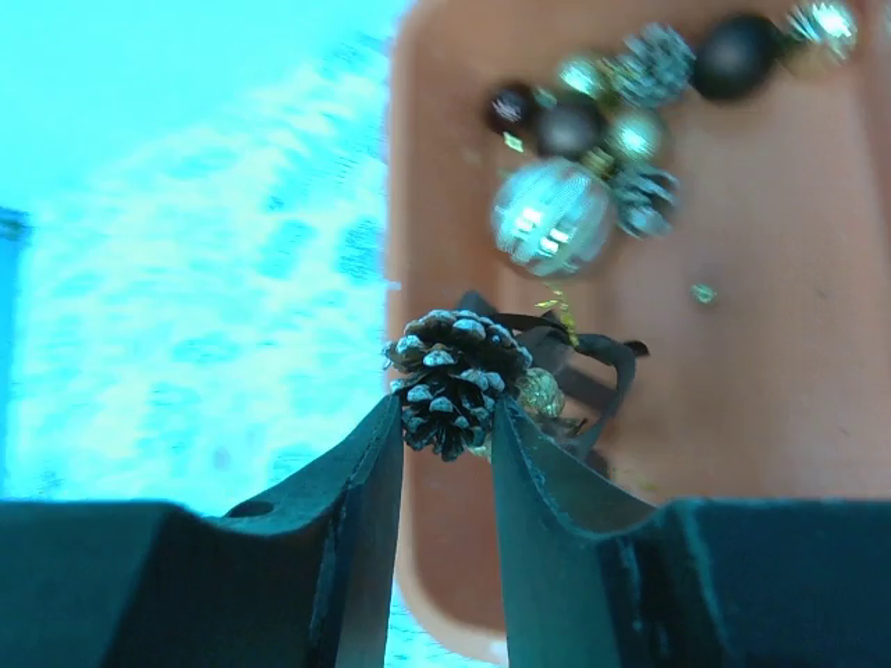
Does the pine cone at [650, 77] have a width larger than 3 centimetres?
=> yes
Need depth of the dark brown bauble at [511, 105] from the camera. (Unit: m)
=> around 0.368 metres
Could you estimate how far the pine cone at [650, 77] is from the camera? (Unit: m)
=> around 0.321 metres
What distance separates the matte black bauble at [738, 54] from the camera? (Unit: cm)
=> around 29.5 centimetres
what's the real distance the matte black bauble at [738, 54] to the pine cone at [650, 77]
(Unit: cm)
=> around 4.7 centimetres
